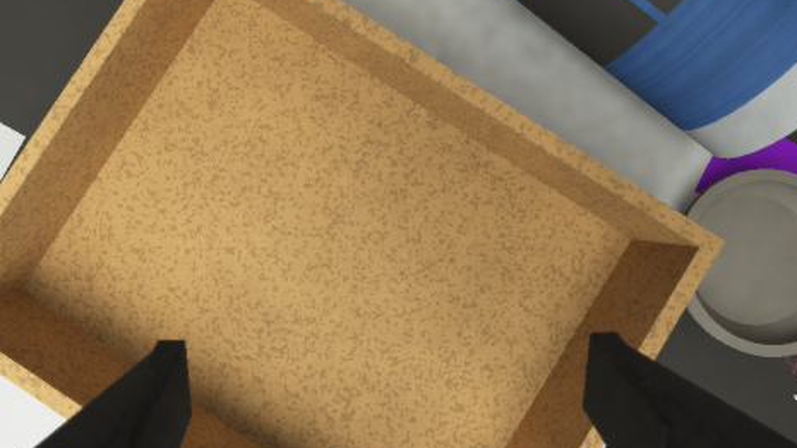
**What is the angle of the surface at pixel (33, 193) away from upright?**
~0°.

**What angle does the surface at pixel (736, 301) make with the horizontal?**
~0°.

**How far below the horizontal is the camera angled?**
~86°.

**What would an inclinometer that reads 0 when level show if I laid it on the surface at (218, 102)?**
~0°.

